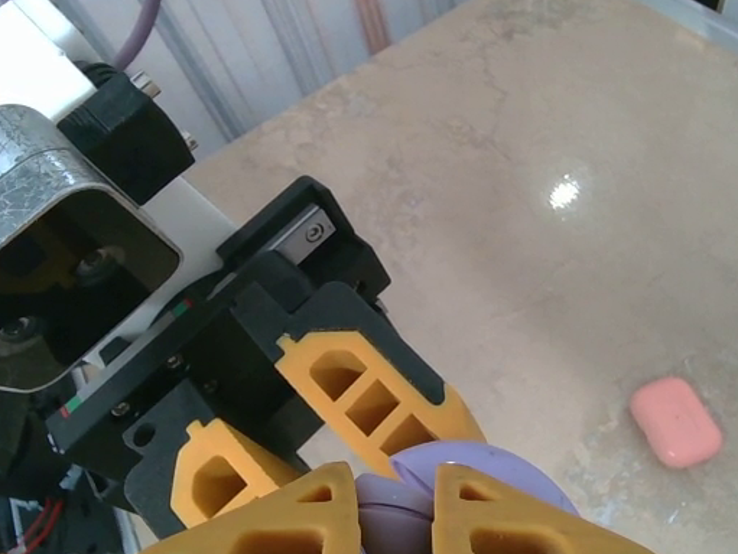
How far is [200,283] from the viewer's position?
0.157 m

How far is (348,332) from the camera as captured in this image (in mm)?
133

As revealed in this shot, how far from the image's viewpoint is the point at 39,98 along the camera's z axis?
108 millimetres

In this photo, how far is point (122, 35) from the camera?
601 millimetres

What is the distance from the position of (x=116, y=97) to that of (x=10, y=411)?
1.304 ft

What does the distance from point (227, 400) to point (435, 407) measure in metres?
0.066

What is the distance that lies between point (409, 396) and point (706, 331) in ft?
1.260

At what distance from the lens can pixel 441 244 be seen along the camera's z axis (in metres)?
0.521

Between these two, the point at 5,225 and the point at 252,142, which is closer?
the point at 5,225

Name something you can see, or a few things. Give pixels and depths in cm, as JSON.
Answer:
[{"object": "pink case", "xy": [676, 421], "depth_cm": 37.1}, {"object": "tabletop", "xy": [631, 163], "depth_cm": 51.2}]

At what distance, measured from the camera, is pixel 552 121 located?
22.17 inches

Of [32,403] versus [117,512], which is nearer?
[32,403]

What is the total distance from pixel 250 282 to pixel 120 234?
0.048 metres

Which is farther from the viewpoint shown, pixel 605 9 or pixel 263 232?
pixel 605 9

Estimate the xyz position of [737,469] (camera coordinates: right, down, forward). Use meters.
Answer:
(0.250, 0.131, 0.363)

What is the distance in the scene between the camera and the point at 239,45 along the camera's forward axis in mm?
668

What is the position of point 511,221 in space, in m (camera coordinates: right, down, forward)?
(0.132, -0.051, 0.514)

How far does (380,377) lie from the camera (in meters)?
0.128
